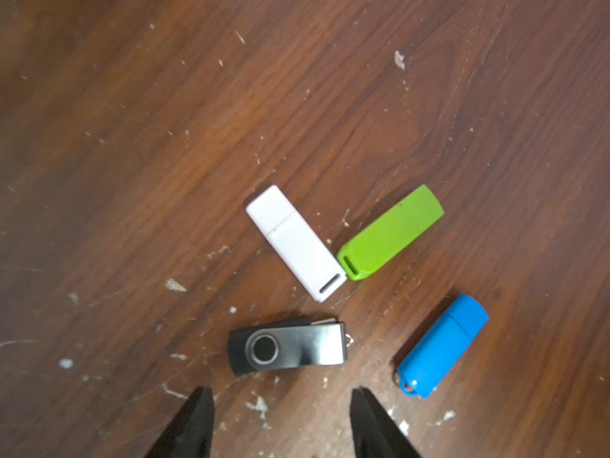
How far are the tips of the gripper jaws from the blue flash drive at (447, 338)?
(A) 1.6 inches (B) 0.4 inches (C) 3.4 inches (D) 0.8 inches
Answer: C
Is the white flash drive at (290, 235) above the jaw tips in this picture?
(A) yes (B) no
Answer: A
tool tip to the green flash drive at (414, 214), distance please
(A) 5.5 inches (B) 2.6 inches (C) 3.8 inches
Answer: C
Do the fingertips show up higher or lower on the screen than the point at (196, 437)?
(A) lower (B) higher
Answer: B
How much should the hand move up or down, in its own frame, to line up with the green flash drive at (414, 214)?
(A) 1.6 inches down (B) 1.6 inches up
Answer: B
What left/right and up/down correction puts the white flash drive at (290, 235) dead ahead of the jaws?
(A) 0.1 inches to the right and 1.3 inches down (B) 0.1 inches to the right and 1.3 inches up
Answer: B
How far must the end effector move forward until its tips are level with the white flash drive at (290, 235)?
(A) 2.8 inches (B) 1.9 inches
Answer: B
